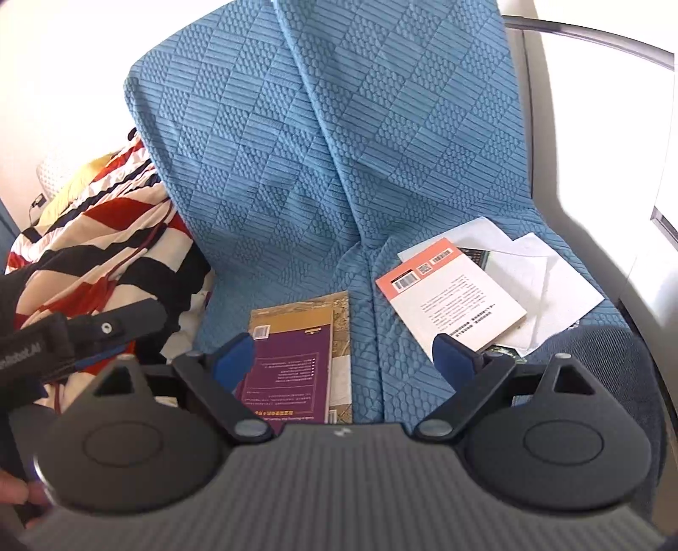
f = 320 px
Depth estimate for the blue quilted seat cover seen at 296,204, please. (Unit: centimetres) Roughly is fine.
56 centimetres
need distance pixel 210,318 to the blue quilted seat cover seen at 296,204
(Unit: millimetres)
310 millimetres
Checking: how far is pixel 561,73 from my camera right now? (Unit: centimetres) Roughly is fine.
37 centimetres
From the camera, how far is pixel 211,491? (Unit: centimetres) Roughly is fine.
4 centimetres
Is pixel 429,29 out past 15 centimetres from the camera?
yes
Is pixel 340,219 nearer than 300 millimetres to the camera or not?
no
